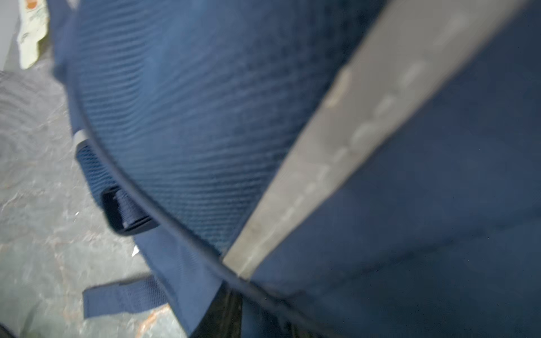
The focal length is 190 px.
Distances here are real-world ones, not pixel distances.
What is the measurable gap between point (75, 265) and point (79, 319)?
51 millimetres

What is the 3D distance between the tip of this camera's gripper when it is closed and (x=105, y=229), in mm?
196

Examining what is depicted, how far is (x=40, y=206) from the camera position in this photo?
0.780 feet

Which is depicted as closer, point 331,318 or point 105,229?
point 331,318

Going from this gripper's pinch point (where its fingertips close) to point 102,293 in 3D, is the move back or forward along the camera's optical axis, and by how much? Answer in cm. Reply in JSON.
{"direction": "forward", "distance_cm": 9.3}

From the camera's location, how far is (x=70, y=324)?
196 mm

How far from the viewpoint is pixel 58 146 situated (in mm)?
243

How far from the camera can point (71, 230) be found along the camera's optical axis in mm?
215

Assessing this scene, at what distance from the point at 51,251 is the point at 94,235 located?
0.246 ft

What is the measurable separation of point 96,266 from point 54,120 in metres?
0.198

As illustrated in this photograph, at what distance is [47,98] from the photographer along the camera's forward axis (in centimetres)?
26.5

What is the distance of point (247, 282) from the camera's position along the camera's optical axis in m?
0.075

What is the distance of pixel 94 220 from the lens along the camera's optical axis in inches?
8.06

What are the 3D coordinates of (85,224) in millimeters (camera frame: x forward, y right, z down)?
(209, -198, 59)

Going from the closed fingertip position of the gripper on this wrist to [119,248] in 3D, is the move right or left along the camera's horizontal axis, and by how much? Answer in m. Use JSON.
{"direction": "left", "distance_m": 0.144}

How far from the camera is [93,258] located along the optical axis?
0.198m

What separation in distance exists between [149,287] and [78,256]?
0.106 metres

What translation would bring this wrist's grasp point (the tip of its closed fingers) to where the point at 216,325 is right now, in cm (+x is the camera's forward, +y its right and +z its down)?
(-3.6, -1.4, -0.5)

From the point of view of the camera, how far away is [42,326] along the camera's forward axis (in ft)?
0.685

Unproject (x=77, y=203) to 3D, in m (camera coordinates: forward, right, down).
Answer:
(0.217, -0.216, 0.038)

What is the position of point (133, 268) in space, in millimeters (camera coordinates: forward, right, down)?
(180, -126, 90)

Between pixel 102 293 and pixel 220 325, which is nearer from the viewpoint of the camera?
pixel 220 325

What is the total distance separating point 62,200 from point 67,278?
8.4cm

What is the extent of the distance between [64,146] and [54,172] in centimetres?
3.3
